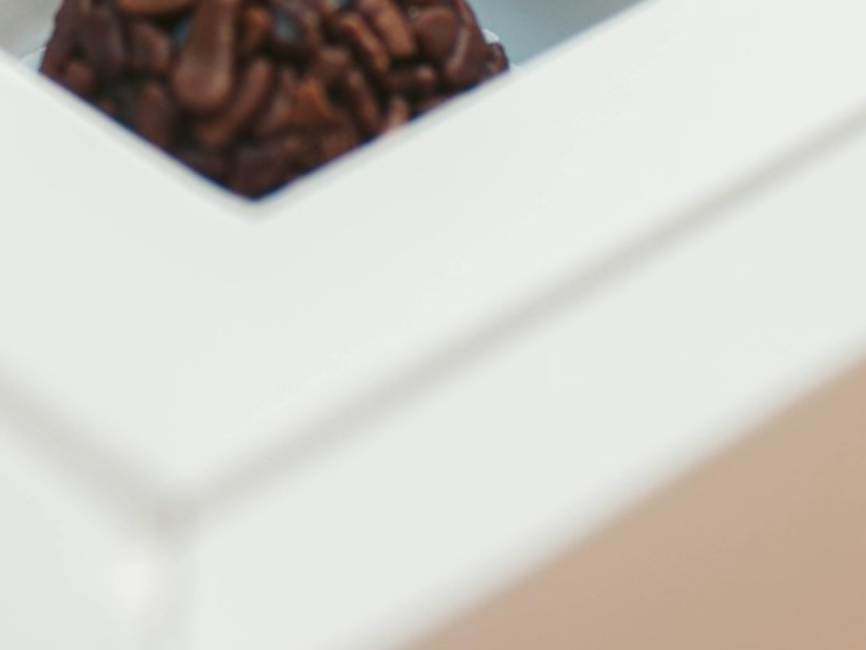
What is the distance between the camera and the chocolate truffle near x=266, y=34? Use cm. Answer: 24.5
What distance is point x=768, y=66 from the camera at? Use cm. Answer: 24.8
If I'm looking through this camera, how far away is point x=615, y=410? Use cm. Answer: 22.8
From the chocolate truffle near x=266, y=34, how far is point x=615, y=410? Use cm. Answer: 3.3
Report the depth value at point x=129, y=157. Use cm. Answer: 23.9
Estimate the distance that separates point x=768, y=66 and point x=503, y=443. Use cm. Answer: 3.5
Point x=503, y=443 is how far from the camera? Use cm. Answer: 22.6
